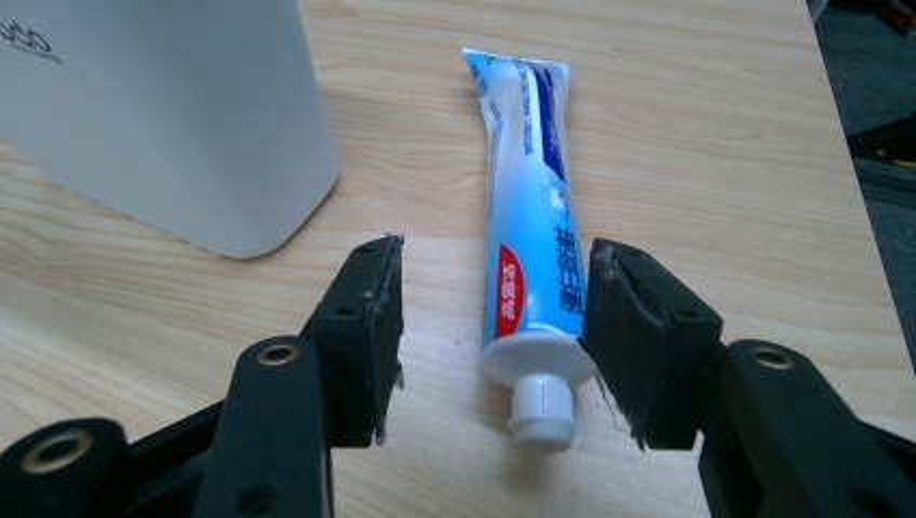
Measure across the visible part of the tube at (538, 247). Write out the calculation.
Physical size ≈ 3.2 cm
Opposite edges: (484, 250), (577, 245)
Size in the image = √((577 - 484)² + (250 - 245)²) = 93 px
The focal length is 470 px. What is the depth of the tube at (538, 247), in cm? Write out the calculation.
Distance from the camera = focal length × physical size / size in the image = 470 × 3.2 / 93 = 16.2 cm
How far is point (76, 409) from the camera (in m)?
0.159
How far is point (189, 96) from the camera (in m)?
0.133
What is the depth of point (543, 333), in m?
0.131
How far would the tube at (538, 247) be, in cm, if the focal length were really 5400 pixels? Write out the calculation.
Distance from the camera = focal length × physical size / size in the image = 5400 × 3.2 / 93 = 185.8 cm
